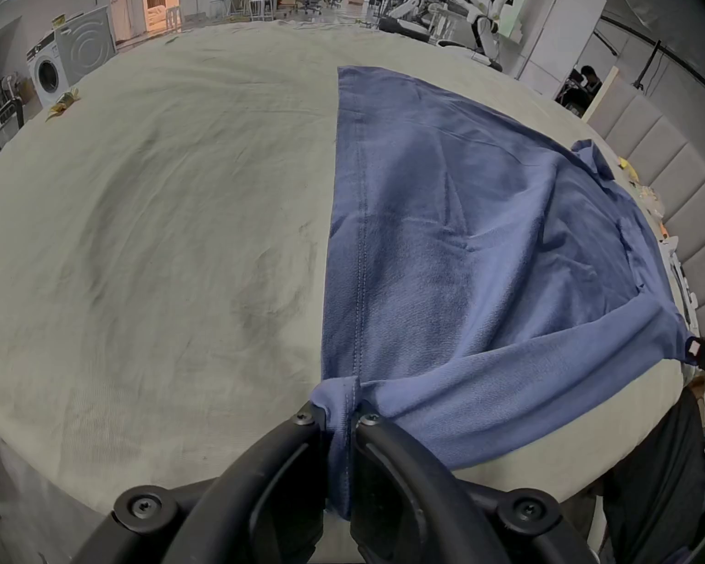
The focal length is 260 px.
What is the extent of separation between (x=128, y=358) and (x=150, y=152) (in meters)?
0.174

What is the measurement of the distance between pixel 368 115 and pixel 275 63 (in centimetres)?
20.7

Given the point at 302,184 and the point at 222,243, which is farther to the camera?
the point at 302,184

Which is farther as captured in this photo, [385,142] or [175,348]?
[385,142]

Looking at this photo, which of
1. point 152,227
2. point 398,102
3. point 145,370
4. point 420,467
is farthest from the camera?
point 398,102

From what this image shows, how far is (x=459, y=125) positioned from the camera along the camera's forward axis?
24.8cm

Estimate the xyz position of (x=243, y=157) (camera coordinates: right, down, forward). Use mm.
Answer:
(-80, -93, 169)

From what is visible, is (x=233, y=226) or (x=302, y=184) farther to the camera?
(x=302, y=184)

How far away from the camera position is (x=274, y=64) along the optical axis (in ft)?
0.910

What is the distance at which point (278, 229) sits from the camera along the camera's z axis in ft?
0.488

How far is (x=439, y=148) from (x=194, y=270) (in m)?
0.228

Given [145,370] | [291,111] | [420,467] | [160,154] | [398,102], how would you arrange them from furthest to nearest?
[398,102] > [291,111] > [160,154] > [145,370] > [420,467]

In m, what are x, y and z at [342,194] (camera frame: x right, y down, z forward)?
(-0.006, -0.059, 0.171)

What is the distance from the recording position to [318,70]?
0.921ft

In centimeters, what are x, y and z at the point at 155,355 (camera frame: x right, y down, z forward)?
(-9.7, 3.6, 10.2)

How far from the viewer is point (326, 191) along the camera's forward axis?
6.66 inches

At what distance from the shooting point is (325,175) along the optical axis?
175mm

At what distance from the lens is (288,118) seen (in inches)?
7.96

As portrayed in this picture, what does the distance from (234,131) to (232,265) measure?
0.136 meters

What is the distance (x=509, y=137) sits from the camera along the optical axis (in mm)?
268

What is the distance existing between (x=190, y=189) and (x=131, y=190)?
0.176 ft

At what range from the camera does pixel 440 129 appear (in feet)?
0.766

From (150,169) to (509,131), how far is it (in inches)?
15.98
